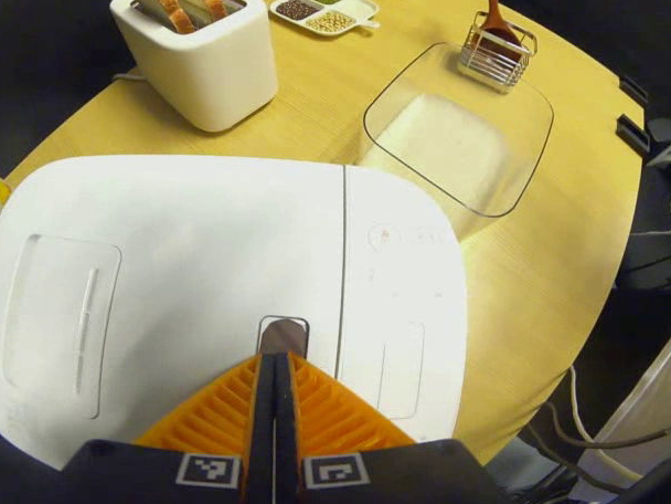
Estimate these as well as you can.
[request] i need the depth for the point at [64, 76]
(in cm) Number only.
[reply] 37.2
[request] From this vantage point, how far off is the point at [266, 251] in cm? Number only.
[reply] 15.5
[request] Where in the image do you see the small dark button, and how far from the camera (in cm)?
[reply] [284, 336], 14.3 centimetres
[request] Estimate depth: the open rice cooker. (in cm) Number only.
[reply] Open rice cooker not visible
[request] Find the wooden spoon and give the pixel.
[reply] [493, 4]
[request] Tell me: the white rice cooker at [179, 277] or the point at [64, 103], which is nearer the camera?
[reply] white rice cooker at [179, 277]
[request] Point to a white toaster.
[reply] [198, 54]
